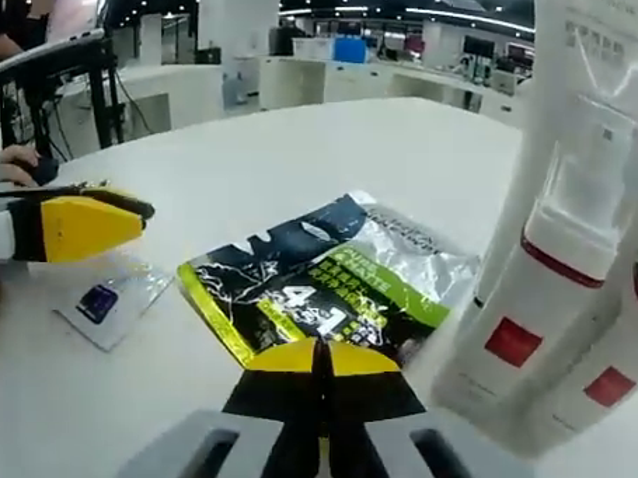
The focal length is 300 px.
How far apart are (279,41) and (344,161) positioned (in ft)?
11.56

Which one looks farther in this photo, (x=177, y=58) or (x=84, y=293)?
(x=177, y=58)

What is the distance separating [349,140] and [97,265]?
33.5cm

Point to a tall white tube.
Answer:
[577, 136]

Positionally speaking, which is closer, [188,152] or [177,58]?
[188,152]

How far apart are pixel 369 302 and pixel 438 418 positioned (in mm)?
87

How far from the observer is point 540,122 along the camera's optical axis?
0.06 metres

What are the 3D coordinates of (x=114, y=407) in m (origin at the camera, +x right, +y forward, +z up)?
(-0.090, 0.092, -0.078)

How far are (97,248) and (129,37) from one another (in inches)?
238.72

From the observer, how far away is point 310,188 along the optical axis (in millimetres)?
264

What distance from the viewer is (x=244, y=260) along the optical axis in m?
0.17

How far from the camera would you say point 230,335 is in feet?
0.43

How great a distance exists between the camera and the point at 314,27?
473.6 centimetres

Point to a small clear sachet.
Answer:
(107, 302)

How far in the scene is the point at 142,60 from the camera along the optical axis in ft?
12.52

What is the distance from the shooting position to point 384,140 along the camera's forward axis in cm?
40.2

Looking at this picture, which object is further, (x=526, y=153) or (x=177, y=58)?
(x=177, y=58)

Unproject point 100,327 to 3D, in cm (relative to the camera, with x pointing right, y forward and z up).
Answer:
(-11.9, 12.4, -5.1)

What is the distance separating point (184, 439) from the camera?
5.6 cm

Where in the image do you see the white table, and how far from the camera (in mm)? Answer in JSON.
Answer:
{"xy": [219, 163], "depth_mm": 300}
